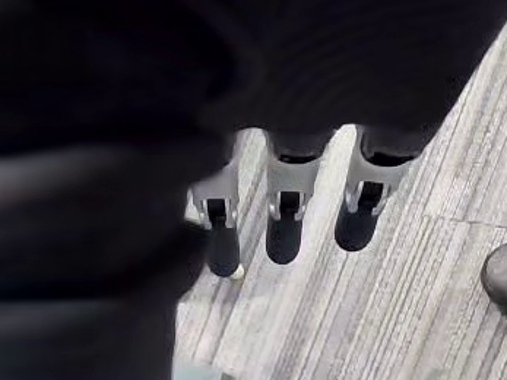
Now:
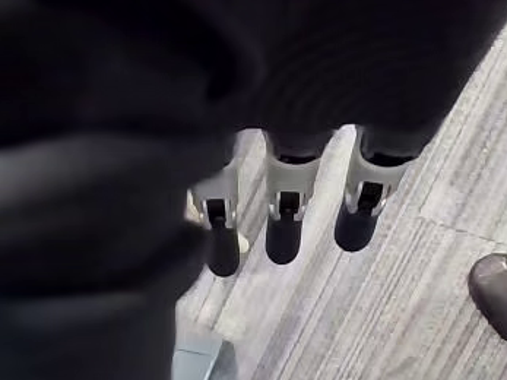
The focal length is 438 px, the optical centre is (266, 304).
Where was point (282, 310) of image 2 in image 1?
[287, 333]
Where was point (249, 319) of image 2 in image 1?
[250, 347]
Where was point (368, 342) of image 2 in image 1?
[385, 358]
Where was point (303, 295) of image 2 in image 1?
[308, 314]
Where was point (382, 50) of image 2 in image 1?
on the gripper
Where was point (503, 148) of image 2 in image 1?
out of view
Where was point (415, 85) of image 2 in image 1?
on the gripper
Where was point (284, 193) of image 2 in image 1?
on the gripper
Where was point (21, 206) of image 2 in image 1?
on the gripper
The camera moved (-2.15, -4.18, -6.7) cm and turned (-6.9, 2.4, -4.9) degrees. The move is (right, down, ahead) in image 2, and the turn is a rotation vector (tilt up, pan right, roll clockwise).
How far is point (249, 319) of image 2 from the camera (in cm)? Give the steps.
Match in image 1: (250, 347)
Lens distortion: small
With the camera's turn undone = (250, 347) rotated by (6.9, -2.4, 4.9) degrees = (230, 292)
Shift in y = 292 − 319 = -27 px
Pixels from centre = 292 − 304 = -12 px
Depth = (focal length × move down − pixels from centre × move ahead) / shift = (438 × (-4.18) − (-12) × (-6.7)) / (-27) = (-1830.84 − 80.4) / (-27) = -1911.24 / (-27) = 70.8 cm
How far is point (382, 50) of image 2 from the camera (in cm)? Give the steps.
Match in image 1: it moves with the camera, so can't triangulate
Estimated depth ≈ 6.2 cm
